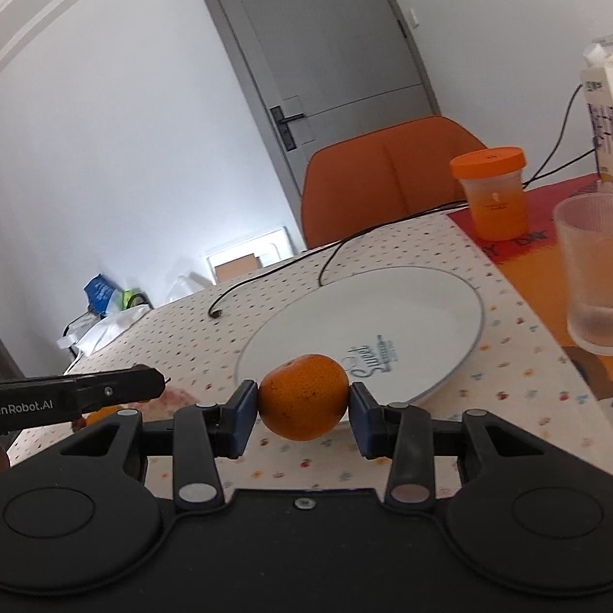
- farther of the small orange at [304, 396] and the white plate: The white plate.
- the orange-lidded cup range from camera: 37.2 cm.
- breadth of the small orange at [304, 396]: 3.5 cm.
